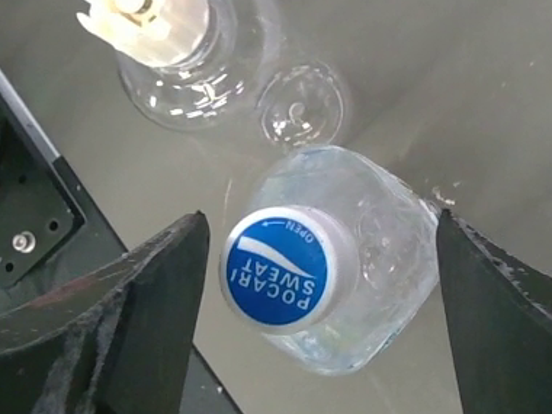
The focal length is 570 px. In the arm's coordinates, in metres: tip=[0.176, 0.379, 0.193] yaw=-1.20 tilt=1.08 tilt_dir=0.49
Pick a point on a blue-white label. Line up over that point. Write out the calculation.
Blue-white label: pixel (276, 263)
Where the gripper would land: (322, 225)
Offset right in the picture ≈ -0.006 m
Offset up in the picture ≈ -0.010 m
Picture right, in the arm's axes = (cos(yaw), sin(yaw)) = (cos(-1.20), sin(-1.20)) = (0.362, -0.932)
Picture up, in the arm's axes = (-sin(yaw), cos(yaw)) = (0.932, 0.362)
Move = offset right × picture right + offset up × picture up = -0.006 × (0.362, -0.932) + (-0.010) × (0.932, 0.362) = (-0.011, 0.002) m
Target = tip + move = (0.176, 0.379) + (-0.011, 0.002) = (0.165, 0.381) m
Length of the move = √((-0.011)² + 0.002²) = 0.011 m
Lined up to begin with (within 0.02 m)? 0.011 < 0.02, so yes
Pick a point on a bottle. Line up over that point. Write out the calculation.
Bottle: pixel (193, 26)
Where the gripper would land: (322, 225)
Offset right in the picture ≈ -0.043 m
Offset up in the picture ≈ 0.063 m
Picture right, in the arm's axes = (cos(yaw), sin(yaw)) = (cos(-1.20), sin(-1.20)) = (0.362, -0.932)
Picture up, in the arm's axes = (-sin(yaw), cos(yaw)) = (0.932, 0.362)
Move = offset right × picture right + offset up × picture up = -0.043 × (0.362, -0.932) + 0.063 × (0.932, 0.362) = (0.043, 0.063) m
Target = tip + move = (0.176, 0.379) + (0.043, 0.063) = (0.219, 0.442) m
Length of the move = √(0.043² + 0.063²) = 0.076 m
Lined up to begin with (within 0.02 m)? 0.076 ≥ 0.02, so no
